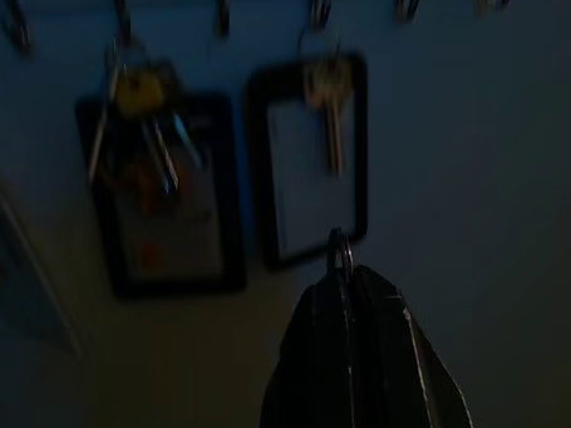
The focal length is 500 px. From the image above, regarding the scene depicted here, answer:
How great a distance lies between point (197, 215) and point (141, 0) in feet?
0.30

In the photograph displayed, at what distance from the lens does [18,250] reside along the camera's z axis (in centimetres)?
22.6

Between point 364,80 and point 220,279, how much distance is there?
0.12 meters

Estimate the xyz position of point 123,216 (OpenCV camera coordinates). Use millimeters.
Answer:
(-73, 1, 229)

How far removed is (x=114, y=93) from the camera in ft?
0.68

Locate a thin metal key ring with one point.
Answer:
(341, 254)

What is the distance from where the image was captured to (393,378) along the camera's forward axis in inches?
2.86

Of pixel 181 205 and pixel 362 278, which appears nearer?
pixel 362 278

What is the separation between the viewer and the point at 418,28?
0.23m

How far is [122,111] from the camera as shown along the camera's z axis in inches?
8.21

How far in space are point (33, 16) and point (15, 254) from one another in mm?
101

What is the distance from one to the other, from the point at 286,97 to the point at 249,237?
7.2 centimetres

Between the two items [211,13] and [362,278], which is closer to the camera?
[362,278]

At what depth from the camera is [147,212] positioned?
230 mm

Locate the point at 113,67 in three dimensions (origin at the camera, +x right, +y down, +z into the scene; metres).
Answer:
(-0.068, -0.059, 0.204)

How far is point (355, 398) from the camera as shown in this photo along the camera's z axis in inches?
2.81

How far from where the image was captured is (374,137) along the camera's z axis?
248 millimetres
